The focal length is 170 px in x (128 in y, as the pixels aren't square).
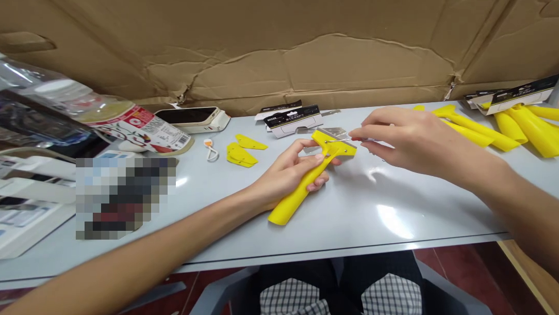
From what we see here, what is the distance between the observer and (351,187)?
251mm

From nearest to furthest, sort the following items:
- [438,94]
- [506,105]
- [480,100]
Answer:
[506,105], [480,100], [438,94]

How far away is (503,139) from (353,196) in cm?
30.8

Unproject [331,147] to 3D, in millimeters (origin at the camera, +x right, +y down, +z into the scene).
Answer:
(82, -20, 259)

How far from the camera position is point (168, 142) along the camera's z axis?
1.368 feet

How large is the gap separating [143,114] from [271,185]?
0.30 meters

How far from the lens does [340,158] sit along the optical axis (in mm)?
293

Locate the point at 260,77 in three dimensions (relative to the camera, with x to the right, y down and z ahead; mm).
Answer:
(-40, -236, 395)

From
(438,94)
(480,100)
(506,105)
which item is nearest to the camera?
(506,105)

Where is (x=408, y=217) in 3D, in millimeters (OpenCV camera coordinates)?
(174, 115, 194)

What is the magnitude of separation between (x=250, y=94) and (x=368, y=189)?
389mm

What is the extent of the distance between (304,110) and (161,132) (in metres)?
0.27

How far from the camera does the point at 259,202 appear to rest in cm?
23.5

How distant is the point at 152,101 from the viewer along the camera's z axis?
0.52 metres

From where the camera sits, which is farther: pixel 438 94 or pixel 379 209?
pixel 438 94

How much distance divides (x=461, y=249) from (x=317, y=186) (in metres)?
1.01

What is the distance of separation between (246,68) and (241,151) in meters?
0.24

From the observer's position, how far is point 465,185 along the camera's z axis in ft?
0.37

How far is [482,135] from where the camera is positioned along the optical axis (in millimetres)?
196

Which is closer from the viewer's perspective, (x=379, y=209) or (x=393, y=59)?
(x=379, y=209)

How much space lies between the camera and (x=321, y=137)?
0.25m

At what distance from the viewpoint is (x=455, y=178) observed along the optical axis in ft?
0.37

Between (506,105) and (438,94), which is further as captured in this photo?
(438,94)
